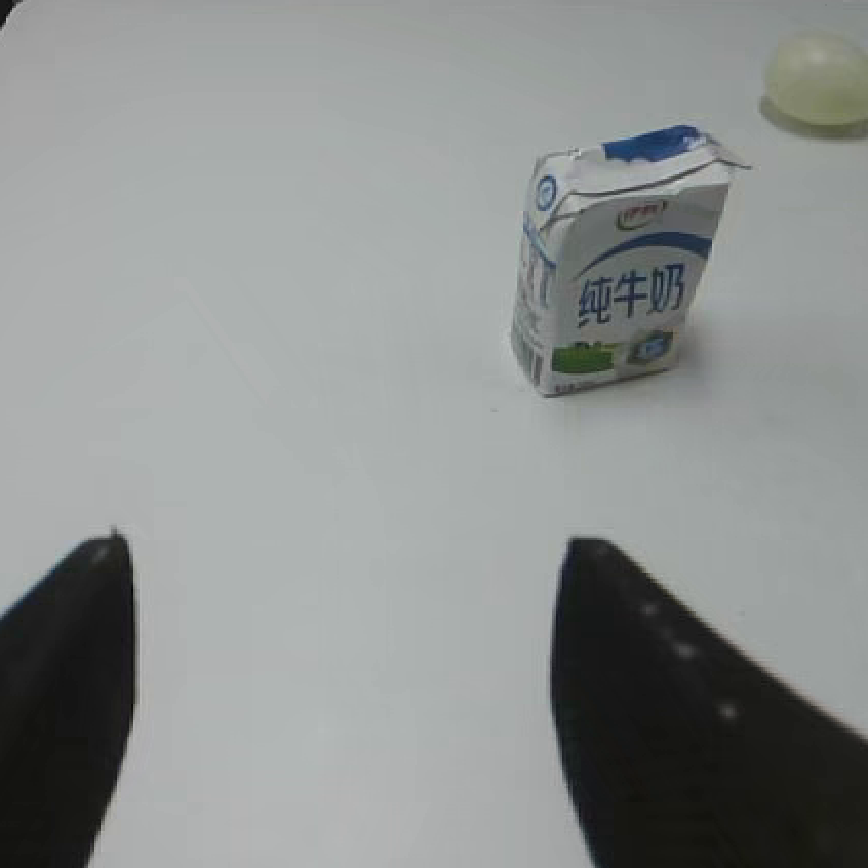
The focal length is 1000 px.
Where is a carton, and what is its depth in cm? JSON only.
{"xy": [620, 216], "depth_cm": 38.3}
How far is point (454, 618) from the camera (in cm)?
37.8
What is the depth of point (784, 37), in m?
0.650
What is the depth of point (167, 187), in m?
0.556
